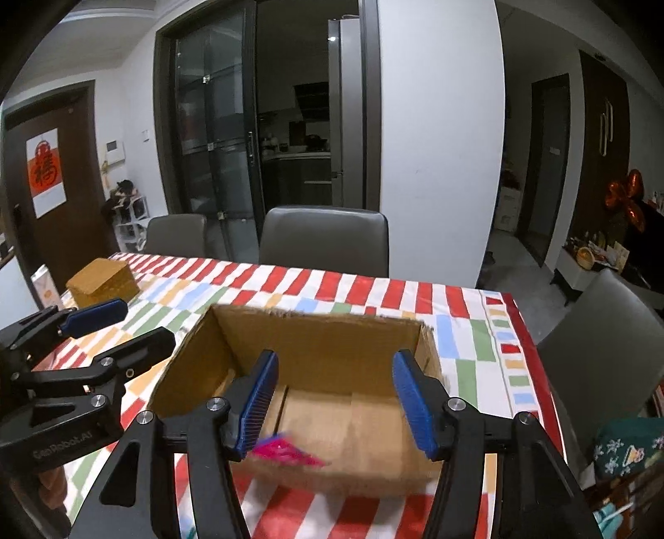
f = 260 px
1. I need to know if point (255,271) is closer than 40 cm to the camera.
no
2. I need to know if point (409,98) is closer than 200 cm to the camera.
yes
3. I need to know if point (255,131) is closer than 90 cm to the camera.
no
4. I need to know if point (327,211) is closer than 30 cm to the camera.
no
